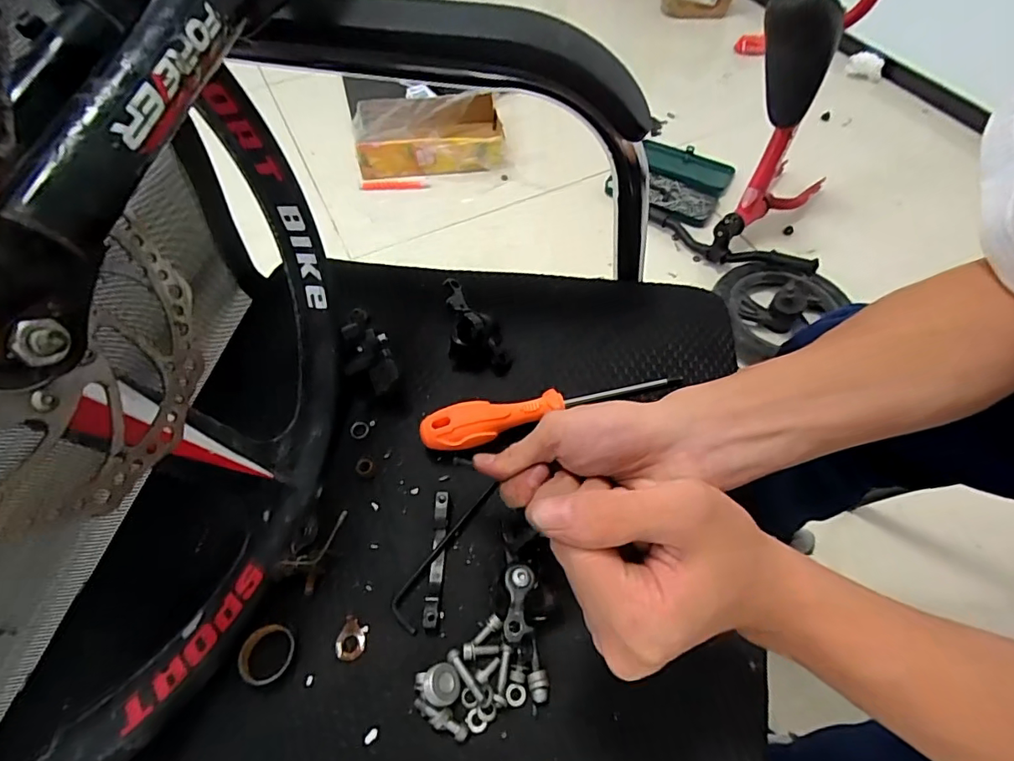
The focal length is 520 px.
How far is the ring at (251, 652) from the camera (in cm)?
30.9
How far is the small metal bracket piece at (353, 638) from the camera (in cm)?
31.6
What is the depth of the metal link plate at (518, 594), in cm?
29.1
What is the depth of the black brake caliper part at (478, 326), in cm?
42.5
